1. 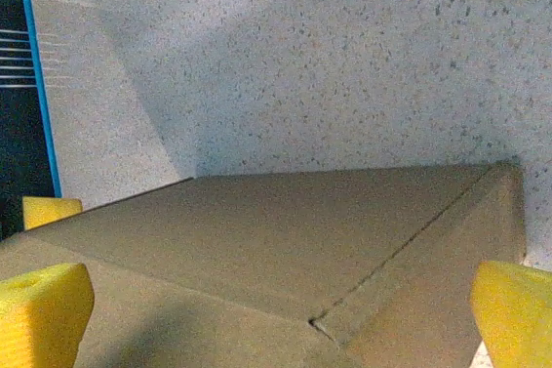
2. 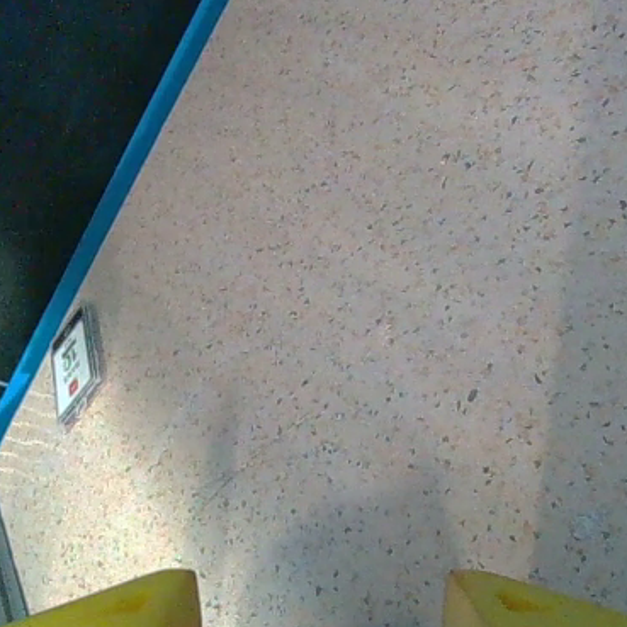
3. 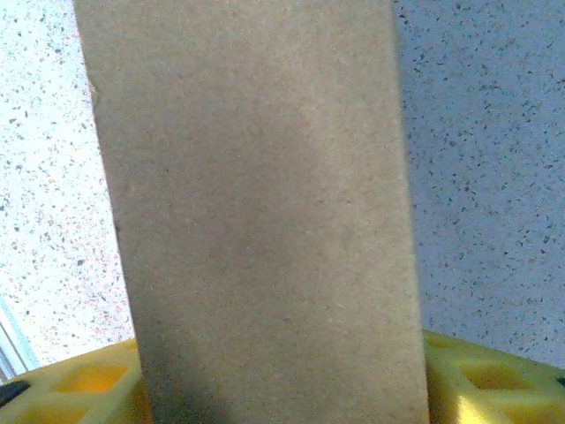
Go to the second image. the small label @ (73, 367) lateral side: left
